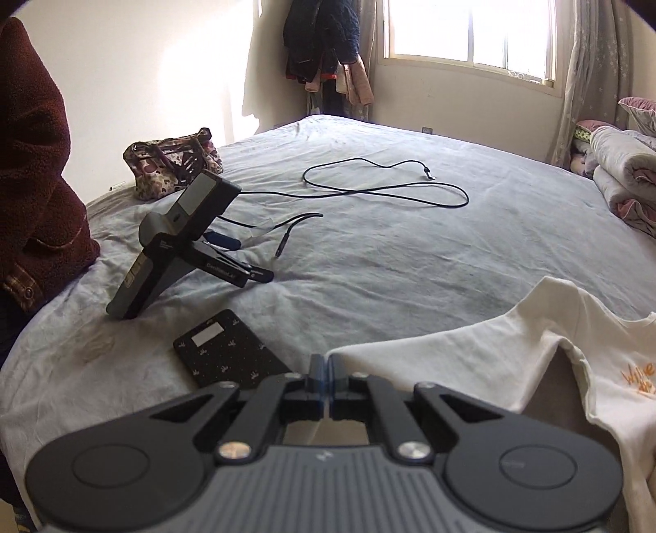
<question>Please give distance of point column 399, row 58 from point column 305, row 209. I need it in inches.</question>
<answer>About 88.9 inches apart.</answer>
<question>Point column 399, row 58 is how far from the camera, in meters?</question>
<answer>Maybe 1.871 meters.</answer>
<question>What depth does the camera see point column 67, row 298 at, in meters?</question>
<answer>Maybe 0.342 meters.</answer>
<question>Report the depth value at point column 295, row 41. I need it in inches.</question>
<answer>About 66.1 inches from the camera.</answer>
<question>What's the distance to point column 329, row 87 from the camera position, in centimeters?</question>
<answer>Estimated at 200.7 centimeters.</answer>
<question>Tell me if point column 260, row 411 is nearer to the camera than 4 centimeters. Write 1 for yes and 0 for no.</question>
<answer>0</answer>
